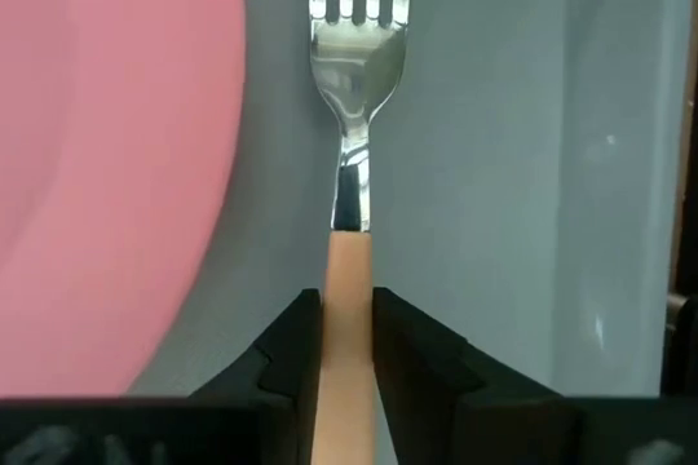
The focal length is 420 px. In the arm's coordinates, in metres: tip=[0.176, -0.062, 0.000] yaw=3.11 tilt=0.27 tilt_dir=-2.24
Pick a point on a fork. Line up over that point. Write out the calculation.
Fork: pixel (347, 194)
Going straight down, the gripper lands at: (349, 302)
Offset right in the image ~ -0.002 m
Offset up in the image ~ 0.028 m
Image right, in the arm's axes = (cos(yaw), sin(yaw)) = (cos(3.11), sin(3.11)) = (-1.000, 0.032)
Image up, in the arm's axes = (-sin(yaw), cos(yaw)) = (-0.032, -1.000)
Move = offset right * image right + offset up * image up = -0.002 * (-1.000, 0.032) + 0.028 * (-0.032, -1.000) = (0.001, -0.028) m
New position = tip + move = (0.176, -0.062) + (0.001, -0.028) = (0.177, -0.090) m
Distance to move = sqrt(0.001**2 + (-0.028)**2) = 0.028 m
Already lined up (within 0.02 m)? 0.028 >= 0.02, so no
